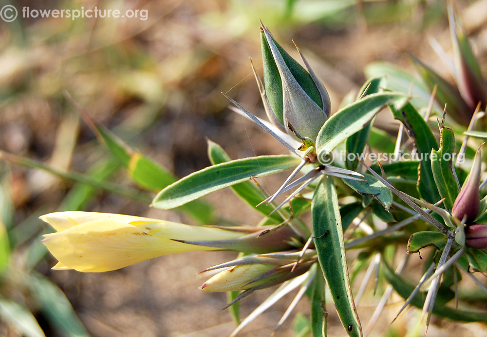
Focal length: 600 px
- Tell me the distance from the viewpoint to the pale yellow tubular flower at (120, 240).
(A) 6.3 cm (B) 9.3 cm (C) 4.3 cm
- B
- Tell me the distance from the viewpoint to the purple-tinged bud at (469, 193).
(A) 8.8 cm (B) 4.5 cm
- A
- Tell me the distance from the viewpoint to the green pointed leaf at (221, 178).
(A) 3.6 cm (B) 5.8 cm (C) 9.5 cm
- C
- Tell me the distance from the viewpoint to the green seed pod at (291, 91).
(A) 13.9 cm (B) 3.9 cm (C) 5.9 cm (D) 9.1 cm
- D
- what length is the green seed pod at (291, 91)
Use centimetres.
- 1.9 cm
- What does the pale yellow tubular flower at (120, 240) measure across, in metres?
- 0.008 m
